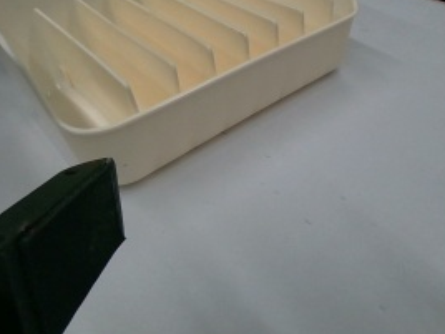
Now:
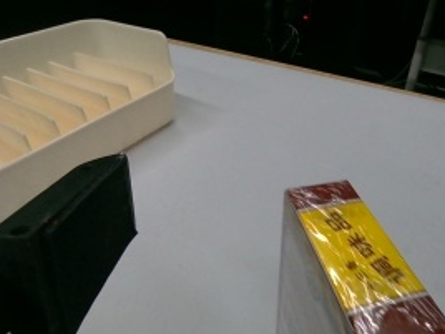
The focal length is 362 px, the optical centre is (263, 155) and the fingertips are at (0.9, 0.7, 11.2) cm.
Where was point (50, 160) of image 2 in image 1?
[200, 107]
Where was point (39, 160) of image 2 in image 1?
[187, 105]
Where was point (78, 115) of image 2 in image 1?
[242, 48]
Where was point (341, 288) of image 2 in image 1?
out of view
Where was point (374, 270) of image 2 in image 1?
out of view
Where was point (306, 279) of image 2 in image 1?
out of view
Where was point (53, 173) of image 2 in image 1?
[200, 126]
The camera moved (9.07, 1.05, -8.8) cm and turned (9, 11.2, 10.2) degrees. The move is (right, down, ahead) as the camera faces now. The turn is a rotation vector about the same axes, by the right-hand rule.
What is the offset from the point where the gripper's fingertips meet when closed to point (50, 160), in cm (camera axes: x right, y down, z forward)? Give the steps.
Same point in image 1: (200, 107)
Lens distortion: small
With the camera's turn undone = (200, 107) rotated by (-9, -11.2, -10.2) degrees = (121, 182)
Disparity in x = 121 − 50 = 71 px
Pixels from centre = 121 − 263 = -142 px
Depth = (focal length × move right − pixels from centre × move ahead) ÷ disparity = (362 × 9.07 − (-142) × (-8.8)) ÷ 71 = (3283.34 − 1249.6) ÷ 71 = 2033.74 ÷ 71 = 28.6 cm
Right of the camera = (x − centre x) × depth ÷ focal length = (50 − 263) × 28.6 ÷ 362 = -16.8 cm
Down from the camera = (y − centre y) × depth ÷ focal length = (160 − 155) × 28.6 ÷ 362 = 0.4 cm
From the fingertips = (right, down, depth) − fingertips = (-16.8, 0.4, 28.6) − (0.9, 0.7, 11.2) = (-17.7, -0.3, 17.4) cm
Would the fingertips close on that exact spot? no
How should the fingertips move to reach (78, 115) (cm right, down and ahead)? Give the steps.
Same point in image 1: (242, 48)
Lens distortion: small
With the camera's turn undone = (242, 48) rotated by (-9, -11.2, -10.2) degrees = (157, 116)
Disparity in x = 157 − 78 = 79 px
Pixels from centre = 157 − 263 = -106 px
Depth = (focal length × move right − pixels from centre × move ahead) ÷ disparity = (362 × 9.07 − (-106) × (-8.8)) ÷ 79 = (3283.34 − 932.8) ÷ 79 = 2350.54 ÷ 79 = 29.8 cm
Right of the camera = (x − centre x) × depth ÷ focal length = (78 − 263) × 29.8 ÷ 362 = -15.2 cm
Down from the camera = (y − centre y) × depth ÷ focal length = (115 − 155) × 29.8 ÷ 362 = -3.3 cm
From the fingertips = (right, down, depth) − fingertips = (-15.2, -3.3, 29.8) − (0.9, 0.7, 11.2) = (-16.1, -4.0, 18.6) cm
Would the fingertips close on that exact spot? no
